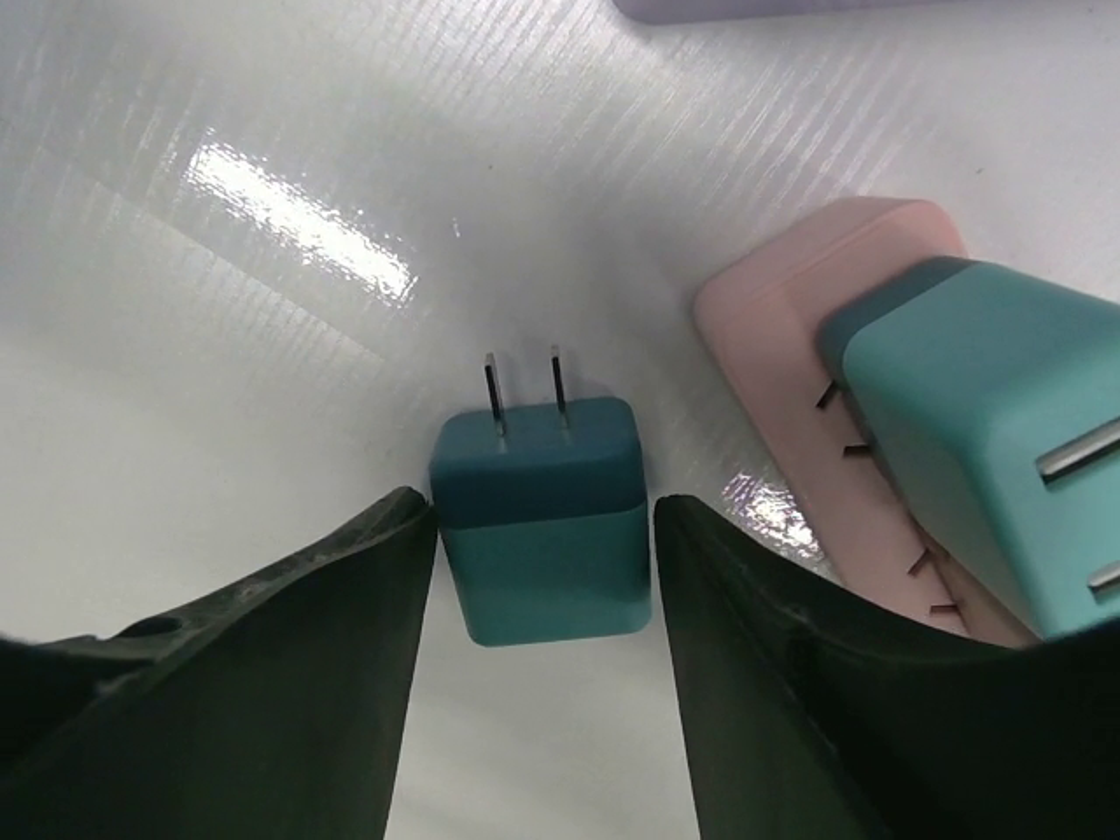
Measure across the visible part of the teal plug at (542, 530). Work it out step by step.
Real span ≈ 4.8 cm
Opposite edges: (530, 406), (553, 640)
Apparent span = √((553 - 530)² + (640 - 406)²) = 235 px
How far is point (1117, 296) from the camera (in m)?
0.141
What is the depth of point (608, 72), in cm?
12.5
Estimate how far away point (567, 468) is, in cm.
12.5
